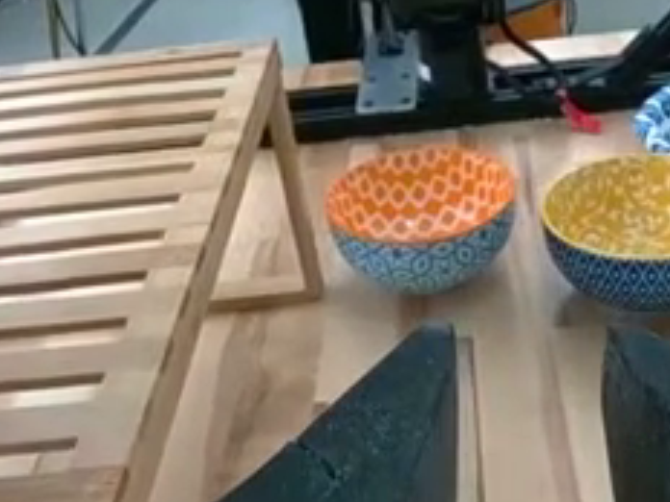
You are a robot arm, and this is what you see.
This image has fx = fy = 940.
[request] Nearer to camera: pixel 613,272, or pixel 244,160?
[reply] Pixel 244,160 is the nearer one.
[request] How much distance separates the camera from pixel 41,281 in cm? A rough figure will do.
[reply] Somewhere near 34cm.
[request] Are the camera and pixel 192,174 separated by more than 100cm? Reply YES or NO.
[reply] NO
